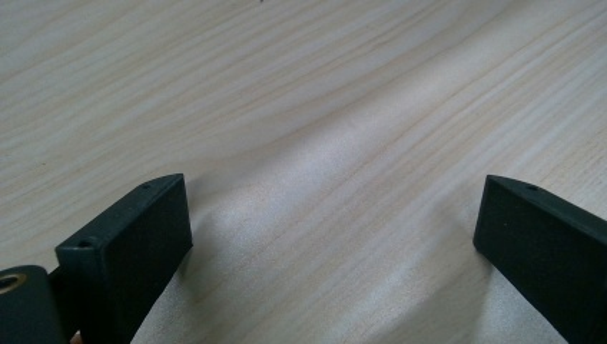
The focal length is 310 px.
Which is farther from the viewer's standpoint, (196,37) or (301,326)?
(196,37)

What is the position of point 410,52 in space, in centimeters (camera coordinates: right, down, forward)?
(5.9, -6.7, 17.2)

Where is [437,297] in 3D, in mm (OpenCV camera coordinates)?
(50, 47, 117)

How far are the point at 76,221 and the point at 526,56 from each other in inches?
9.38

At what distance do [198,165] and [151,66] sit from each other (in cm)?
6.7

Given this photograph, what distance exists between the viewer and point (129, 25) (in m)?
0.176

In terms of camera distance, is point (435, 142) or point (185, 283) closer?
point (185, 283)

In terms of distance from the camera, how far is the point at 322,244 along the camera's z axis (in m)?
0.123

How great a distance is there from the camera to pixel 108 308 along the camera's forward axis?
0.062 meters

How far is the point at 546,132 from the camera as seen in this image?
14.7 cm

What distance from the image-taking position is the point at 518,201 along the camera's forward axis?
8.2 centimetres

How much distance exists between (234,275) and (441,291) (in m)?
0.079

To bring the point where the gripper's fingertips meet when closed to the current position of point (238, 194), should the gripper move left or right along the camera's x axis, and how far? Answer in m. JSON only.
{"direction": "left", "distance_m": 0.037}

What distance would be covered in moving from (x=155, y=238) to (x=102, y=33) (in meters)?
0.153

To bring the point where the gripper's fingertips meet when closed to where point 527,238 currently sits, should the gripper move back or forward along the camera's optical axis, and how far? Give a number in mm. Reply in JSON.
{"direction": "back", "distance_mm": 33}

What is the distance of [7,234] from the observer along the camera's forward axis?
0.121 meters

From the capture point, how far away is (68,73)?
0.520ft

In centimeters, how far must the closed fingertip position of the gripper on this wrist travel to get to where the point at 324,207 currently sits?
1.7

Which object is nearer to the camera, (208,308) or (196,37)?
(208,308)

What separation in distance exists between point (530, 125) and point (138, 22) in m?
0.216

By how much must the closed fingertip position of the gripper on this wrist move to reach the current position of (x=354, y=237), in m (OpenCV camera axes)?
(0.011, 0.019, 0.011)

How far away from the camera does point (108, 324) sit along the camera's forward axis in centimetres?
6.3

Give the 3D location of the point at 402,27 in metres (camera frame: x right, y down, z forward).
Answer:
(0.058, -0.085, 0.182)

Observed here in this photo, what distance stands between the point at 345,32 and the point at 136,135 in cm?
12.4

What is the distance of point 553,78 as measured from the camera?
0.166 metres
